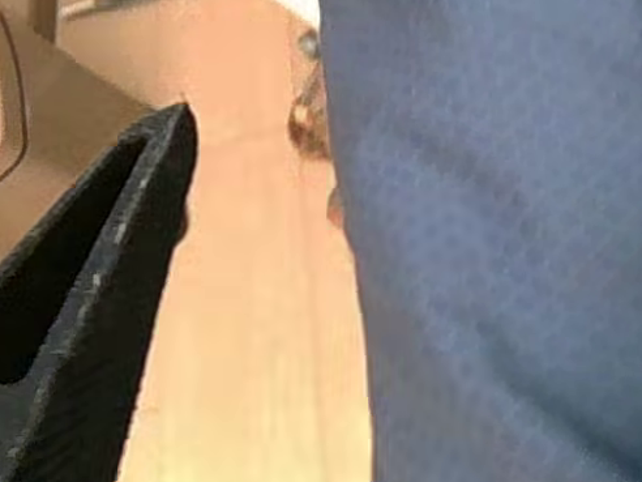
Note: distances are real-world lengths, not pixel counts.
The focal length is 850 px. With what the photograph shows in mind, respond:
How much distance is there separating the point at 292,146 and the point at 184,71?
0.798ft

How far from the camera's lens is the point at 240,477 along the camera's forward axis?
3.329 ft

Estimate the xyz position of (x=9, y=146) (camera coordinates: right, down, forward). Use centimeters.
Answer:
(-31.1, -9.7, 88.8)

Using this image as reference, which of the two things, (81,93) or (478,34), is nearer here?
(478,34)

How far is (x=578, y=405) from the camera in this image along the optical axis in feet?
0.809

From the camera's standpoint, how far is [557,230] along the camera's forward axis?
0.857 feet

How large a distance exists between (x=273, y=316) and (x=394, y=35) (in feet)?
2.494

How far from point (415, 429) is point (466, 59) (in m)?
0.127

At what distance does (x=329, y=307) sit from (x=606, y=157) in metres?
0.772

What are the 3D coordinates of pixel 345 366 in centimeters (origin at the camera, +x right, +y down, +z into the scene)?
(3.0, 14.1, 98.9)

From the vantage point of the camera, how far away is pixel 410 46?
1.016 ft

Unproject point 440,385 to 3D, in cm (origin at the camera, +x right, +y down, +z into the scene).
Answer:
(3.9, 4.6, 27.6)

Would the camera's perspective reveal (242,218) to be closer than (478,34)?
No

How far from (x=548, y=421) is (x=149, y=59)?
1134 millimetres

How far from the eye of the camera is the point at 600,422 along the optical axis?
24.2 cm

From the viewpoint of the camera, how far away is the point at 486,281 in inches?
10.71

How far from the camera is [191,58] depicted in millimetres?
1247

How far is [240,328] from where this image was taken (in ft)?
3.512

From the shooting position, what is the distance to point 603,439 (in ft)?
0.790

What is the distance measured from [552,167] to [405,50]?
7.8cm
